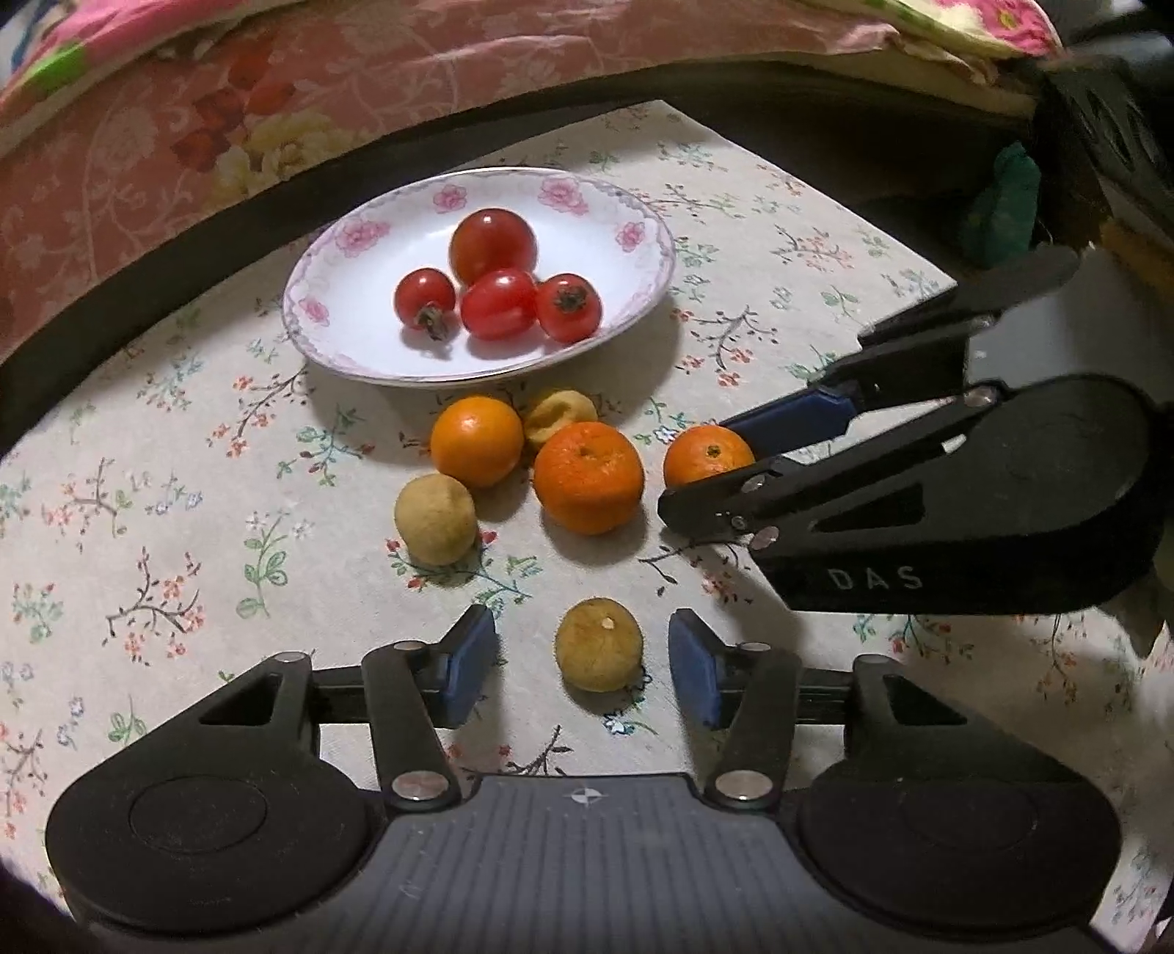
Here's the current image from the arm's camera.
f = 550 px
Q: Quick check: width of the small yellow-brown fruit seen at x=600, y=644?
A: approximately 2.5 cm
